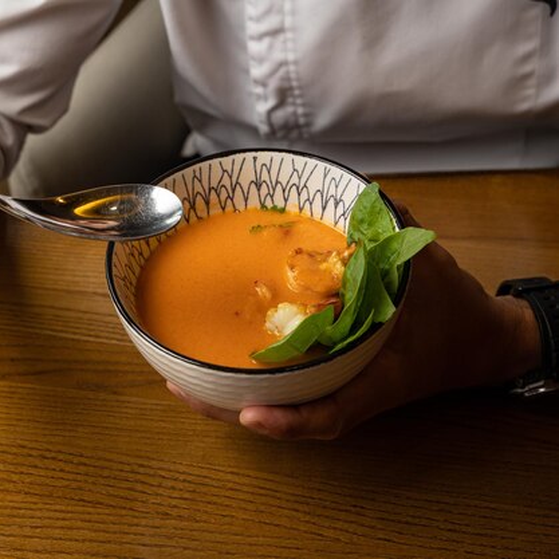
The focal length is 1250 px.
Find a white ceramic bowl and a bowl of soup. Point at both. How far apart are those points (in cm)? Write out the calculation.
White ceramic bowl: at (233, 196), depth ~ 64.9 cm
Bowl of soup: at (251, 279), depth ~ 61.0 cm
Gap across the image ~ 4.3 cm
Depth gap = 64.9 - 61.0 = 3.9 cm
Total distance = sqrt(gap across the image**2 + depth gap**2) = sqrt(4.3**2 + 3.9**2) = 5.8 cm
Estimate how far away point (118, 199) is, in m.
0.617
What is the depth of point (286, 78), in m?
0.804
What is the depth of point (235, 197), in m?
0.649
